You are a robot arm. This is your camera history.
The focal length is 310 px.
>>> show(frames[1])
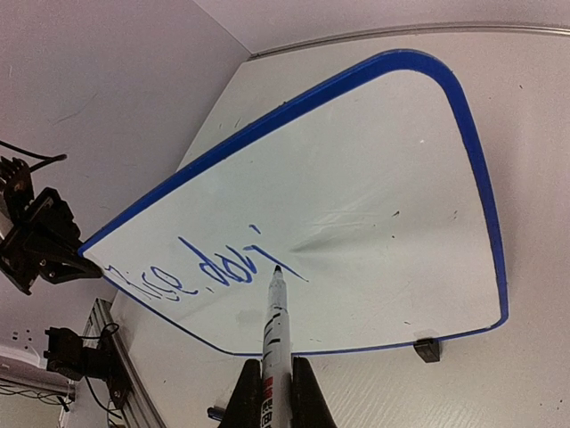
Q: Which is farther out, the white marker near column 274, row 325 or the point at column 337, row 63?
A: point at column 337, row 63
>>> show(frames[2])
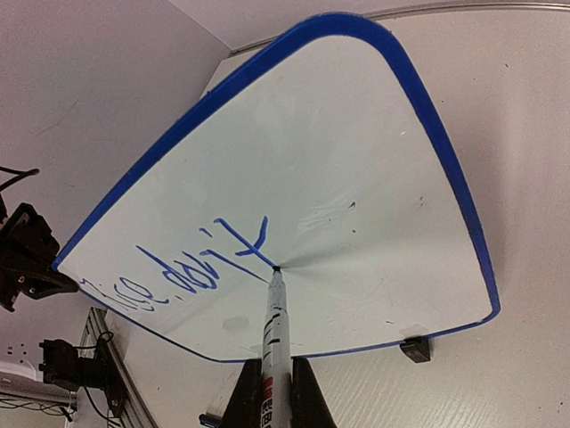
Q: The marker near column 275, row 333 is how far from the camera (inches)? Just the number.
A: 4.2
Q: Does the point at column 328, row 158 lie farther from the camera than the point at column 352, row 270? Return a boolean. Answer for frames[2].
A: false
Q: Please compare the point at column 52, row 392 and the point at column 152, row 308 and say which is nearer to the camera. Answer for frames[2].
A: point at column 152, row 308
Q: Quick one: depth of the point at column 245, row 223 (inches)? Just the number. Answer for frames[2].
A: 5.0
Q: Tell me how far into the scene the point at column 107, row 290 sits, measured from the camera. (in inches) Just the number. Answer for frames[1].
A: 26.5
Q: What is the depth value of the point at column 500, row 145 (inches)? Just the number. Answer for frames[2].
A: 8.6
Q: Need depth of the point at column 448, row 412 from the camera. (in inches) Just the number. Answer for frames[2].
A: 6.9
